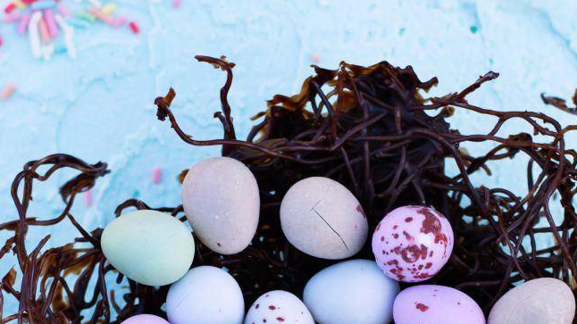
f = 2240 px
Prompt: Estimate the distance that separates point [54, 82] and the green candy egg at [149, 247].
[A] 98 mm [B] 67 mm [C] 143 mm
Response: A

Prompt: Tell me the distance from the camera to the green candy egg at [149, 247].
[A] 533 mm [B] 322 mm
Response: A

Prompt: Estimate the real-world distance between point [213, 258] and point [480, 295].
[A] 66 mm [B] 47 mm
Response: A

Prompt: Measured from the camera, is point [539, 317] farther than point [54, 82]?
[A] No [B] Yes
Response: A

